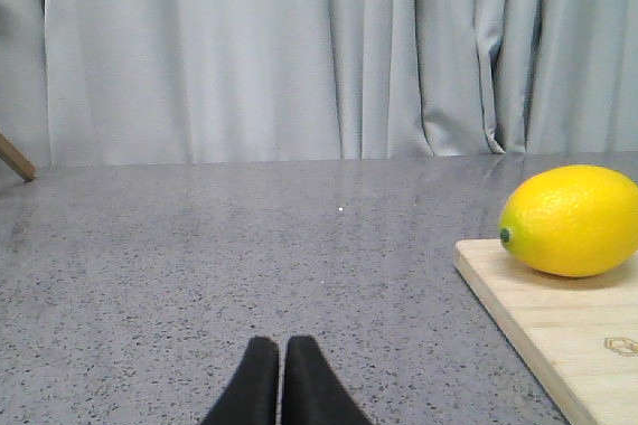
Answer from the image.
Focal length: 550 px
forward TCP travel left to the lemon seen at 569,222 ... 18.2 cm
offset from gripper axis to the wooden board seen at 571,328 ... Right: 14.7 cm; down: 7.8 cm
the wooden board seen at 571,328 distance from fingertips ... 22.0 cm
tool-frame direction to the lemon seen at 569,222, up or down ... Down
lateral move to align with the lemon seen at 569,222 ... Right: 15.8 cm
